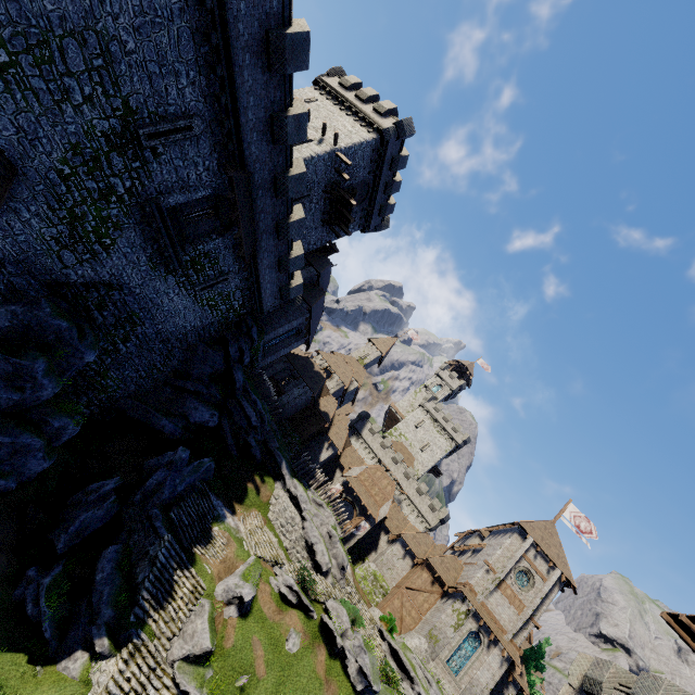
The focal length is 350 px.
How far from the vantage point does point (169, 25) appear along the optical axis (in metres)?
12.1

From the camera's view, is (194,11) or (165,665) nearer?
(194,11)

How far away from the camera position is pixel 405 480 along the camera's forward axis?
56500 mm

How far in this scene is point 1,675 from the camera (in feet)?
40.8

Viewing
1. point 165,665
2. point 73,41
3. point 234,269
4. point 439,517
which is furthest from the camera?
point 439,517

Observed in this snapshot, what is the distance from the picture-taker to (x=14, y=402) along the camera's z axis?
14383 millimetres

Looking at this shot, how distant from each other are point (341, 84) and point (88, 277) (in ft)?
94.3

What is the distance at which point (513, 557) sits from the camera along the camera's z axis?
1315 inches

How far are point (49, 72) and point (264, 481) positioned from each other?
29291 mm

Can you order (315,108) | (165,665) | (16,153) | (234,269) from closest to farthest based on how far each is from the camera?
(16,153) < (165,665) < (234,269) < (315,108)

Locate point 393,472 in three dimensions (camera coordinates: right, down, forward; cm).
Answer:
(756, 2054, 5691)

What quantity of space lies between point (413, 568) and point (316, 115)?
149ft

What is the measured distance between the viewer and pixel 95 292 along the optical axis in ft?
57.4

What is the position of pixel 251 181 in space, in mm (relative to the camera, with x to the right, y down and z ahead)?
(-5017, -8645, 18141)

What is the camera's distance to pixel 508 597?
1260 inches

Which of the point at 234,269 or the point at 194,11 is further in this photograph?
the point at 234,269

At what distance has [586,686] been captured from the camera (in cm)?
1798

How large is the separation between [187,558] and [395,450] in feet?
154

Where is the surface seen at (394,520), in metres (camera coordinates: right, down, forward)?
(5.82, 21.35, 42.84)

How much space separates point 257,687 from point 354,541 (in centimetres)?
2101

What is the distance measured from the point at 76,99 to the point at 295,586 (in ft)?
90.1

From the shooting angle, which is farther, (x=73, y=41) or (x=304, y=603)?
(x=304, y=603)

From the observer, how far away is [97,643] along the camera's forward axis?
45.9 ft
